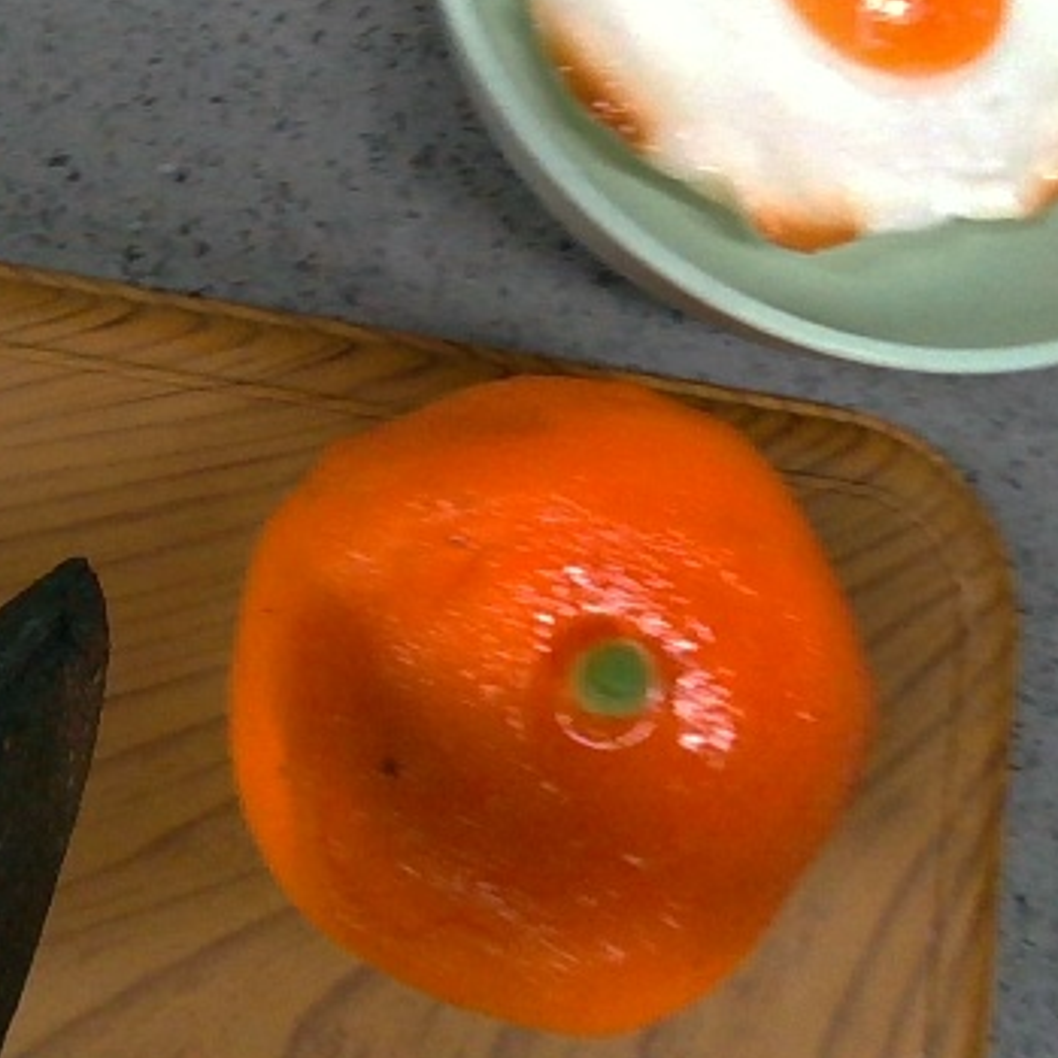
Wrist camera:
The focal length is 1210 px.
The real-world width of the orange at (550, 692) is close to 0.066 meters.
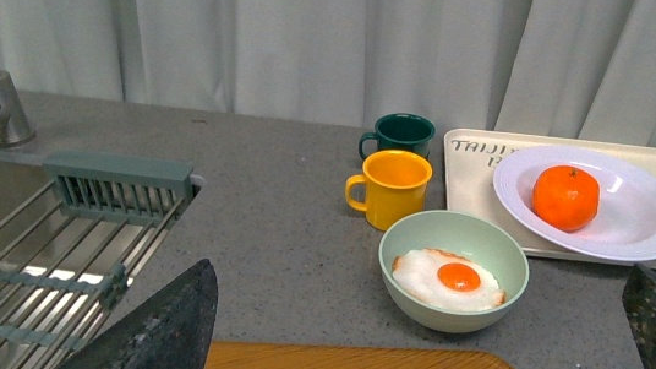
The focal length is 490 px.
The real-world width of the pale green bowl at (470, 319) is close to 0.127 meters.
